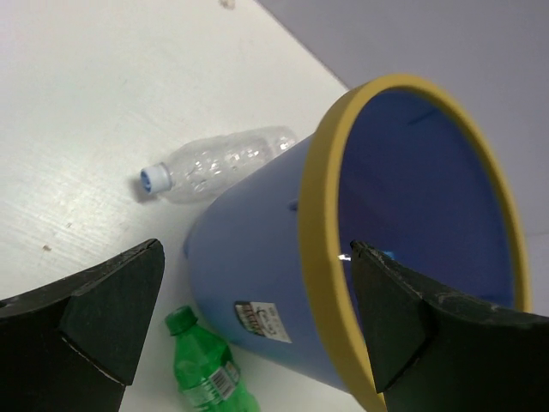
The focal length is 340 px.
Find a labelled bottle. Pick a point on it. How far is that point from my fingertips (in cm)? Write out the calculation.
Where the fingertips would meet: pixel (255, 247), depth ≈ 14.9 cm
Labelled bottle: pixel (207, 371), depth ≈ 33.5 cm
Forward = object depth − fingertip depth = 33.5 − 14.9 = 18.6 cm
Right of the fingertips ≈ -5.6 cm
Down from the fingertips ≈ 14.5 cm
Total distance = √(forward² + right² + down²) = √(18.6² + (-5.6)² + 14.5²) = 24.2 cm
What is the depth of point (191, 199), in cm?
42.3
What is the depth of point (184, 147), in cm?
42.4
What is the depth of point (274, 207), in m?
0.222
